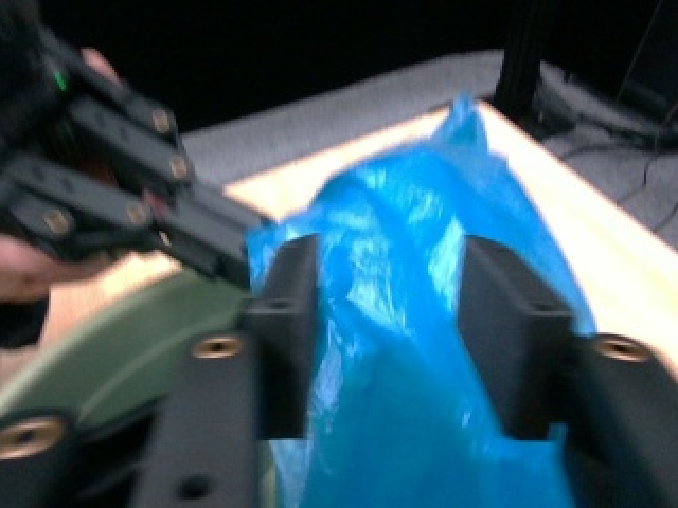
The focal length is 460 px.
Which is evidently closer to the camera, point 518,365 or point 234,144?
point 518,365

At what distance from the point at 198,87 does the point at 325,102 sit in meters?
0.413

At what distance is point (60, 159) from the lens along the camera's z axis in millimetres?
168

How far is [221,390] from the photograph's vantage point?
6.1 centimetres

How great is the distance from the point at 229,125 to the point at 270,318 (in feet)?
4.895

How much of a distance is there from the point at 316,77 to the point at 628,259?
121.4 cm

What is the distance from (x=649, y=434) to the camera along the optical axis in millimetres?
50

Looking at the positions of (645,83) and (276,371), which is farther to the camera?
(645,83)

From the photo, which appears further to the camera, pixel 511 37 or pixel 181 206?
pixel 511 37

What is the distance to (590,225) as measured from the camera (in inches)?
17.51

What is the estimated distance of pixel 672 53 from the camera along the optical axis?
1227mm

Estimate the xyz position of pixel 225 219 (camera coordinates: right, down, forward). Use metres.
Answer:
(-0.038, -0.012, 0.156)

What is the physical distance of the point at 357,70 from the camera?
1.480 meters

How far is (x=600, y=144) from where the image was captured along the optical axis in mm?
1434

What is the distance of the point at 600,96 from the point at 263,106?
1088 millimetres

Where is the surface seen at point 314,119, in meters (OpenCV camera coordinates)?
(-0.077, -0.428, 1.466)

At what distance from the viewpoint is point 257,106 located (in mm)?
1430

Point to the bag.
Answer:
[405,350]
